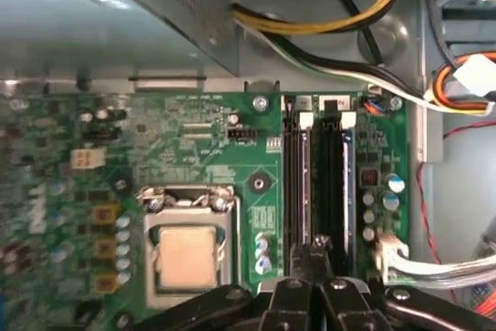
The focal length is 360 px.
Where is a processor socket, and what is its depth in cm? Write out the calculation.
Location: (186, 254)
Endpoints: (145, 248), (239, 241)
Size in pixels = sqrt((239 - 145)^2 + (248 - 241)^2) = 94 px
Real size: about 5.0 cm
Depth = focal length * real size / size in pixels = 360 * 5.0 / 94 = 19.1 cm
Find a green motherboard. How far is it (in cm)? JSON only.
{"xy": [207, 141], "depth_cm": 19.5}
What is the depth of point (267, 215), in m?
0.19
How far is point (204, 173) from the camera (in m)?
0.20
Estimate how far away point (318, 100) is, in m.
0.19
